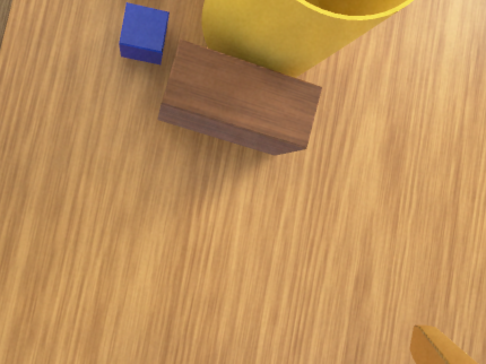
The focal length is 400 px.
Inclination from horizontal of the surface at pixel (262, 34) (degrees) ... 89
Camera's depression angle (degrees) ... 76
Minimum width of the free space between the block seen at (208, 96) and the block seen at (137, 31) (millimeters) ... 8
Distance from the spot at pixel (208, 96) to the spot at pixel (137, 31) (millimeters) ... 69
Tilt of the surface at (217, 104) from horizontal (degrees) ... 0
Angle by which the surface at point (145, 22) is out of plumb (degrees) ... 90
